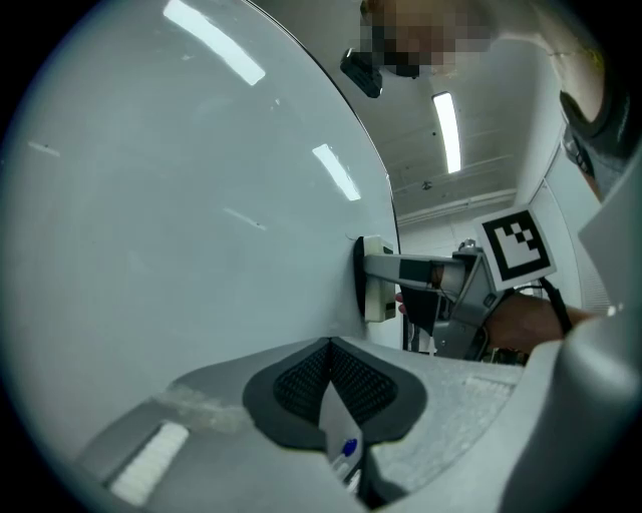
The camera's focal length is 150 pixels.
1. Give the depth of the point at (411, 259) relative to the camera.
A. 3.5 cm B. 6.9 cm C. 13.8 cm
C
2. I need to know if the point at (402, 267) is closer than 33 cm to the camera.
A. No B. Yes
B
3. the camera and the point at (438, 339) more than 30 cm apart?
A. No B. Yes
A
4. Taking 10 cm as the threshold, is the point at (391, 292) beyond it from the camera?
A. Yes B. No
A
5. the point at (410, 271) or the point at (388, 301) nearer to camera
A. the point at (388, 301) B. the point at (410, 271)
B
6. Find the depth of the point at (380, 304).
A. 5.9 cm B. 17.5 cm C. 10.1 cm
B
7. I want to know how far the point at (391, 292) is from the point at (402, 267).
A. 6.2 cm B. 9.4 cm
A
